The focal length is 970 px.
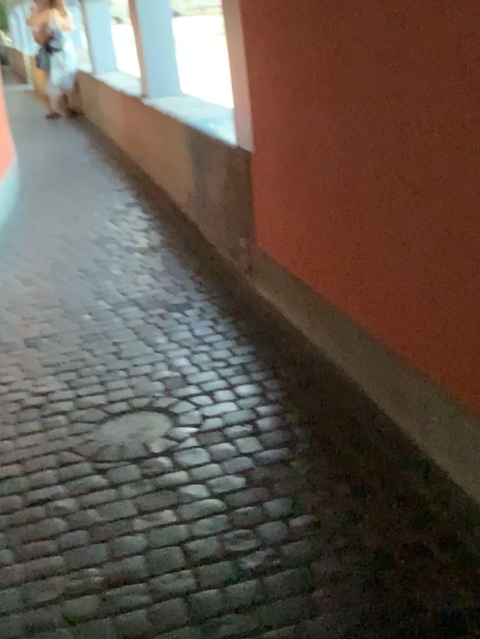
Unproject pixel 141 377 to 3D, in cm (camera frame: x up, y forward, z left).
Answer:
(-21, 352, 36)

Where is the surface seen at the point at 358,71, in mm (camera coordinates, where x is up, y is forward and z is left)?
(724, 2760, -345)

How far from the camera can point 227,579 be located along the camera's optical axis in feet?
7.65

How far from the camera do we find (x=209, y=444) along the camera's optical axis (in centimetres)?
298

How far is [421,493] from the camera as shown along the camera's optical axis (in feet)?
8.53

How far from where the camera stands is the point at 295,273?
376cm

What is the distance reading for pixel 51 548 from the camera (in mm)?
2525

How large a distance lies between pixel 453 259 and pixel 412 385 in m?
0.53

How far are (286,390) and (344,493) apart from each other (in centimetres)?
70

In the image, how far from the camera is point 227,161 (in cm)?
446

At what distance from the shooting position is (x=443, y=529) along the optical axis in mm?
2435

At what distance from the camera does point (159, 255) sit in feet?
16.3

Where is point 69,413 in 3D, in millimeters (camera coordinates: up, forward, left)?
(-313, 3293, 573)

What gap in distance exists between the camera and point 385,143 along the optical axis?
106 inches

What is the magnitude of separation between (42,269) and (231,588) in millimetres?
2936
